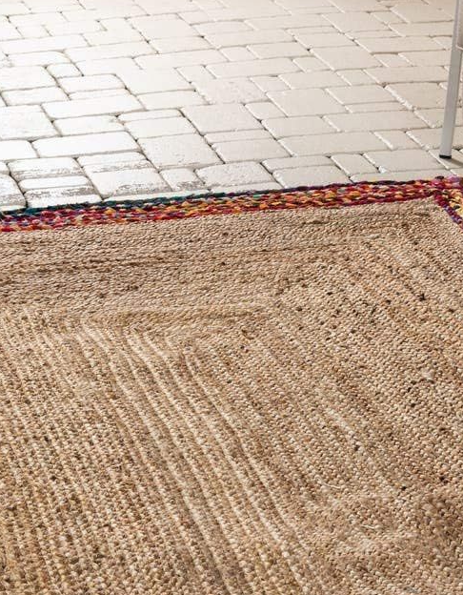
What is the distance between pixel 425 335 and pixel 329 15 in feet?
7.99

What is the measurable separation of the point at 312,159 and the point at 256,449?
1472 mm

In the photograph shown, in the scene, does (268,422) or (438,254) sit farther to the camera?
(438,254)

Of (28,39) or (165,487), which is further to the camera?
(28,39)

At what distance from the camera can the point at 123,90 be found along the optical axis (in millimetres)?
4336

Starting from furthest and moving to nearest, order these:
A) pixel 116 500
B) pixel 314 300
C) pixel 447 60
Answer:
1. pixel 447 60
2. pixel 314 300
3. pixel 116 500

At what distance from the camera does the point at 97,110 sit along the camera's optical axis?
164 inches

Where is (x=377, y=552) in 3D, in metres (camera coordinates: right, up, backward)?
(0.21, -0.36, -2.21)

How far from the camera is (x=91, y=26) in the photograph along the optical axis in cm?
499

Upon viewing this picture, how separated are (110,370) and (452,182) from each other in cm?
125

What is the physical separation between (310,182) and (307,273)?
0.58 metres

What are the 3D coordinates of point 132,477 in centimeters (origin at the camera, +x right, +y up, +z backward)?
(-15, -27, -239)

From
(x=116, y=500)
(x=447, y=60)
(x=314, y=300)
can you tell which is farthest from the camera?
(x=447, y=60)

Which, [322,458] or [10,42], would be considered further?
[10,42]

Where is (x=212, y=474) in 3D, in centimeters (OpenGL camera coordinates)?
(-3, -27, -241)

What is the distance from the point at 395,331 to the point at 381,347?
0.08 m

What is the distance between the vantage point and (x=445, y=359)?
9.25ft

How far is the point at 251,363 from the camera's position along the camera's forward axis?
109 inches

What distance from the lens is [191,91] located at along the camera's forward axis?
14.2 feet

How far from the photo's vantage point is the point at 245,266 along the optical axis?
10.4 feet

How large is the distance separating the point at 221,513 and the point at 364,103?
2141mm

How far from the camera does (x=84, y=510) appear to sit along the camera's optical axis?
2.29 meters

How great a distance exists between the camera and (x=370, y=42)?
15.8 ft
